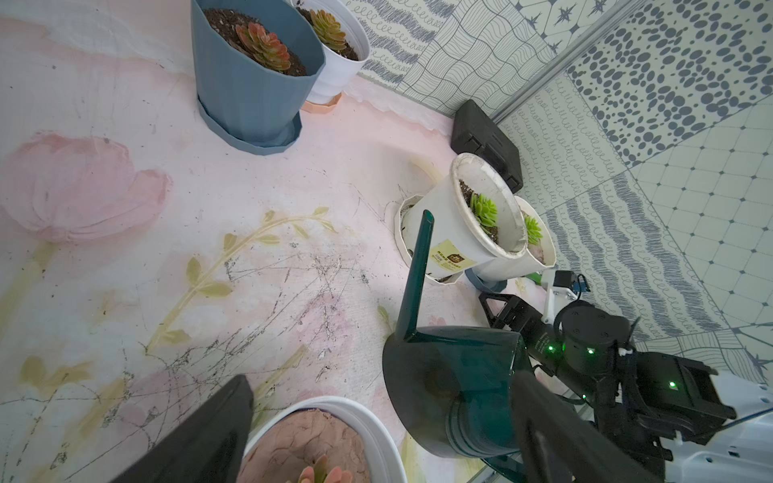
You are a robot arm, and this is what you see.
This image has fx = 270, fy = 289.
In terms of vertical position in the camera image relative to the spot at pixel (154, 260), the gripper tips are further down.
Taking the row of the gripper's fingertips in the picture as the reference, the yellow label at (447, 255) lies above it.
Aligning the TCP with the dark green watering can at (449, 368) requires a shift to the right.
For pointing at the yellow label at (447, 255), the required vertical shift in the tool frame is down.
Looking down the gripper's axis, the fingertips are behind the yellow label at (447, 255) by 29.3 cm.
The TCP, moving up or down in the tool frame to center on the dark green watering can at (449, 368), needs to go 16.4 cm down.
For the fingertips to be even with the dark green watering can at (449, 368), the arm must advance 13.8 cm.
